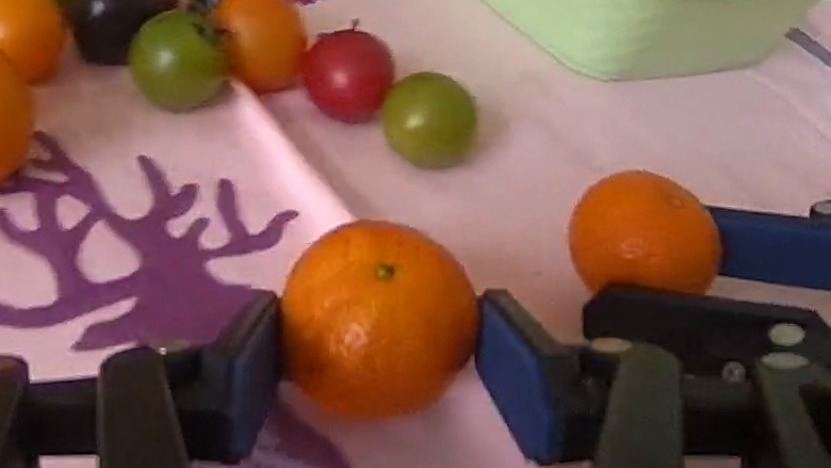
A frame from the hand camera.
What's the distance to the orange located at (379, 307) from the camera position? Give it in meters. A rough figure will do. Roughly 0.14 m from the viewpoint.
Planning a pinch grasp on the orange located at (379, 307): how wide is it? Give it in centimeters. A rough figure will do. I'd put it at 4 cm.
